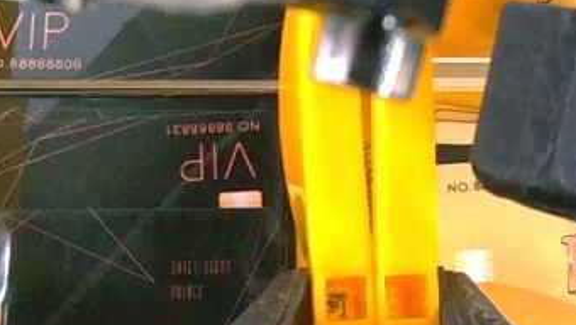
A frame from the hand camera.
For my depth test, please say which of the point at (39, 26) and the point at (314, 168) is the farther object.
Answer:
point at (39, 26)
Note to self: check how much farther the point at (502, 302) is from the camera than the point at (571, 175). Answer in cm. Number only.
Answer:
8.5
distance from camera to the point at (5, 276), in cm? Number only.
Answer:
19.9
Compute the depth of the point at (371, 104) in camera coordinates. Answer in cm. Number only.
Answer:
12.6
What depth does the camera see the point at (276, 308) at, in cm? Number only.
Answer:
11.2
